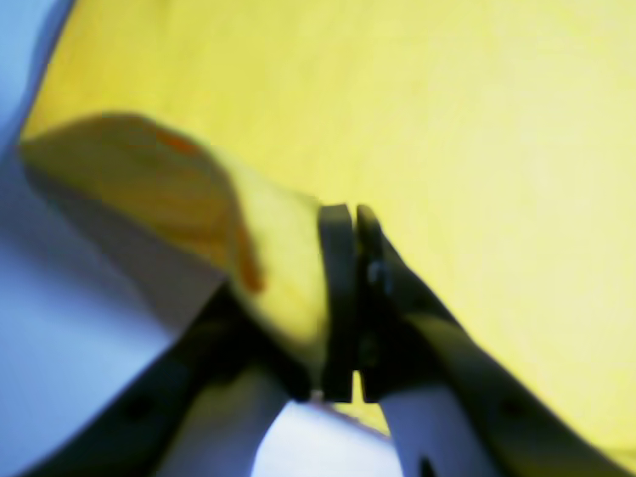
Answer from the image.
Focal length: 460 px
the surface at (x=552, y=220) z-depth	30 centimeters
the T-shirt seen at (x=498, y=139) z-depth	28 centimeters
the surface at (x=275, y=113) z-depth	21 centimeters
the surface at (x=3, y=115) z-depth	16 centimeters
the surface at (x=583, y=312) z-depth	31 centimeters
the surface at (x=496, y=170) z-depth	28 centimeters
